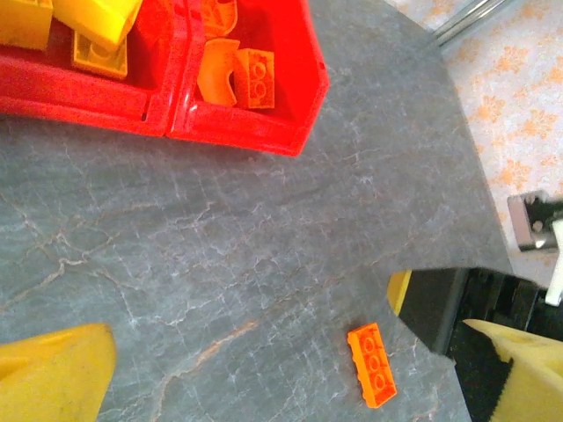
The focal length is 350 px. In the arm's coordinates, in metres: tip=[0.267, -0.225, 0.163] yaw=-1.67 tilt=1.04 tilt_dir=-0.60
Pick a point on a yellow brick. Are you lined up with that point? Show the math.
Yellow brick: pixel (24, 18)
Spot straight below the gripper: (122, 352)
Offset right in the picture ≈ -0.093 m
Offset up in the picture ≈ 0.175 m
Picture right, in the arm's axes = (cos(yaw), sin(yaw)) = (cos(-1.67), sin(-1.67)) = (-0.099, -0.995)
Picture up, in the arm's axes = (-sin(yaw), cos(yaw)) = (0.995, -0.099)
Move = offset right * picture right + offset up * picture up = -0.093 * (-0.099, -0.995) + 0.175 * (0.995, -0.099) = (0.183, 0.075) m
New position = tip + move = (0.267, -0.225) + (0.183, 0.075) = (0.450, -0.150) m
Distance to move = sqrt(0.183^2 + 0.075^2) = 0.198 m
Lined up (within 0.02 m)? 0.198 >= 0.02, so no
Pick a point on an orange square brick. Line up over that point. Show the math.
Orange square brick: pixel (364, 340)
Spot straight below the gripper: (122, 352)
Offset right in the picture ≈ 0.199 m
Offset up in the picture ≈ 0.011 m
Picture right, in the arm's axes = (cos(yaw), sin(yaw)) = (cos(-1.67), sin(-1.67)) = (-0.099, -0.995)
Picture up, in the arm's axes = (-sin(yaw), cos(yaw)) = (0.995, -0.099)
Move = offset right * picture right + offset up * picture up = 0.199 * (-0.099, -0.995) + 0.011 * (0.995, -0.099) = (-0.009, -0.199) m
New position = tip + move = (0.267, -0.225) + (-0.009, -0.199) = (0.258, -0.424) m
Distance to move = sqrt((-0.009)^2 + (-0.199)^2) = 0.199 m
Lined up before the move (within 0.02 m)? 0.199 >= 0.02, so no
